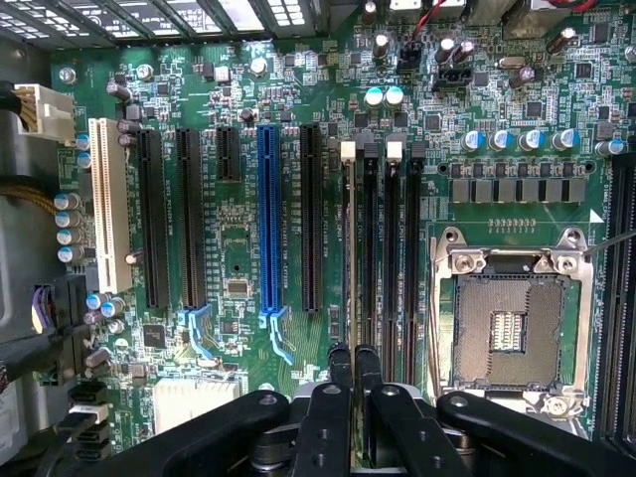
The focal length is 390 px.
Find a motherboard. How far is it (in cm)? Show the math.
Location: (390, 183)
Edges: (60, 232), (619, 216)
Apparent size = √((619 - 60)² + (232 - 216)²) = 559 px
Physical size ≈ 27.5 cm
Distance from the camera = focal length · physical size / apparent size = 390 · 27.5 / 559 = 19.2 cm
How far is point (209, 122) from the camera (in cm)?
19.6
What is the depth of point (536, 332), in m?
0.189
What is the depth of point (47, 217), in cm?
20.3
